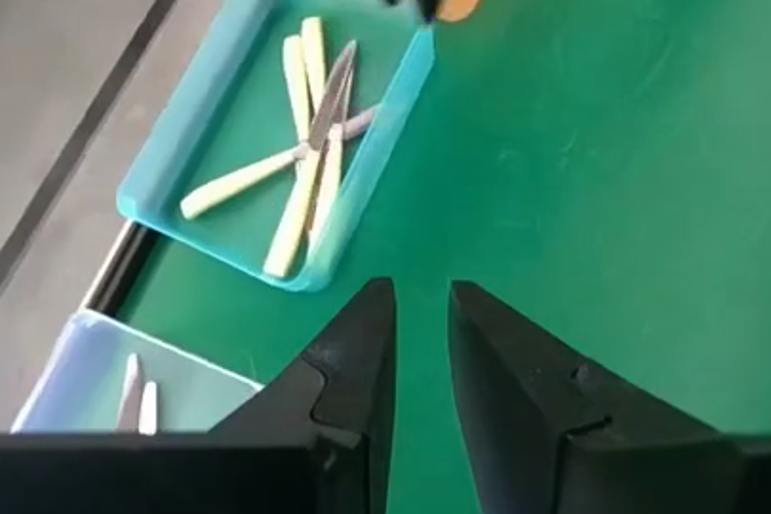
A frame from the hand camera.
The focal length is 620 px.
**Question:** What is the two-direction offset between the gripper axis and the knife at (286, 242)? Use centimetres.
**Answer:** left 7.5 cm and down 14.8 cm

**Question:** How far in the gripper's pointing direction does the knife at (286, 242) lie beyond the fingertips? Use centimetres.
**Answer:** around 35.8 cm

